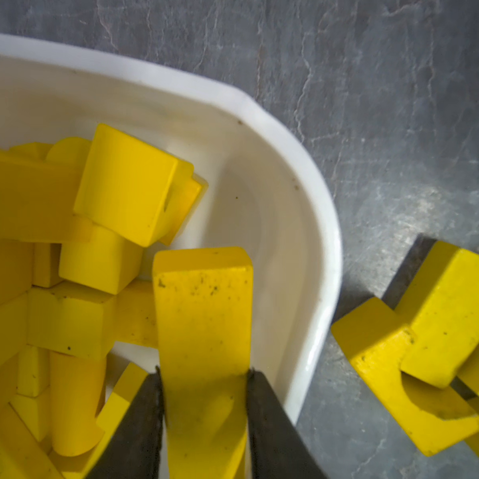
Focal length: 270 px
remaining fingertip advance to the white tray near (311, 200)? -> 0.8 centimetres
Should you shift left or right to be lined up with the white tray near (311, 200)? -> right
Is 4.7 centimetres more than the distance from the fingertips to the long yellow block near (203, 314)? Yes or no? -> yes
